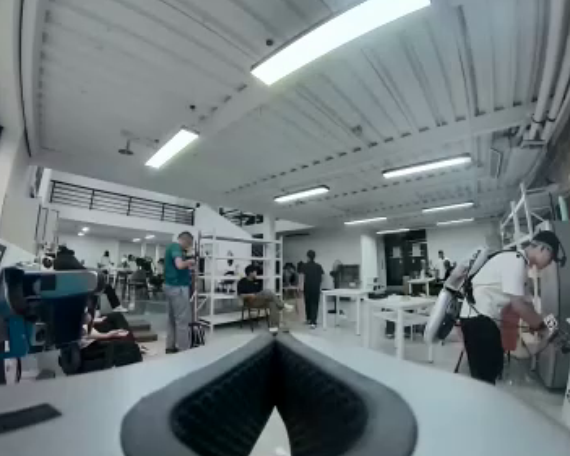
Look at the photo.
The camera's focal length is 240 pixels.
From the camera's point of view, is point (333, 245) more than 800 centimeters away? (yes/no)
No
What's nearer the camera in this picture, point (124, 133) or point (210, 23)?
Point (210, 23)
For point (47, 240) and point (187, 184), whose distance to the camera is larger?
Point (187, 184)
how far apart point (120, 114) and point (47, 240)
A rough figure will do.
184 centimeters
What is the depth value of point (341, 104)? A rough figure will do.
240 centimeters
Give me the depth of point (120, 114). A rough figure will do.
237 centimeters
